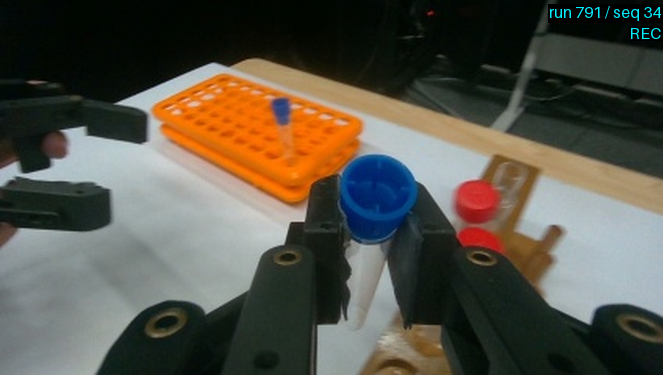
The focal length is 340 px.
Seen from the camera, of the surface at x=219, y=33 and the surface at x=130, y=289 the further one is the surface at x=219, y=33.
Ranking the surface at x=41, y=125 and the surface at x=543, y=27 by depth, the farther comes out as the surface at x=543, y=27.
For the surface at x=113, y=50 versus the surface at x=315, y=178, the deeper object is the surface at x=113, y=50.
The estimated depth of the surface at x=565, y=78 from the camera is 1778 mm.
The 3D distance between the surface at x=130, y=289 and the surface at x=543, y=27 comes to 1643 mm.
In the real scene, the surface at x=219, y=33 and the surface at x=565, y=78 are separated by 1743 mm, point to point.
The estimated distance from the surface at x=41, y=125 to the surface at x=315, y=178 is 216 mm.
